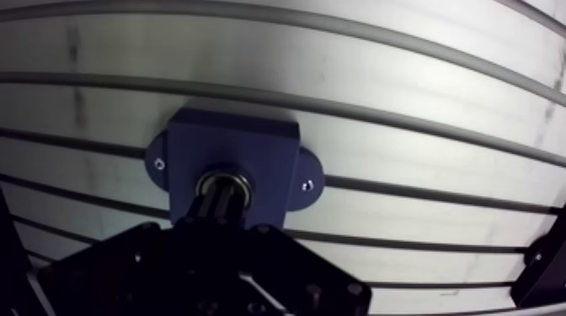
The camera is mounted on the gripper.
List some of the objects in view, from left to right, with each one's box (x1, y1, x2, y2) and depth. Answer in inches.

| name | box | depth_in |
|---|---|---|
| blue mounting block | [145, 108, 324, 228] | 7.3 |
| metal screw | [154, 158, 165, 171] | 8.0 |
| metal ring | [196, 171, 252, 208] | 7.1 |
| metal screw | [302, 180, 314, 192] | 8.1 |
| metal screw | [306, 284, 322, 310] | 3.8 |
| metal screw | [347, 283, 363, 296] | 3.8 |

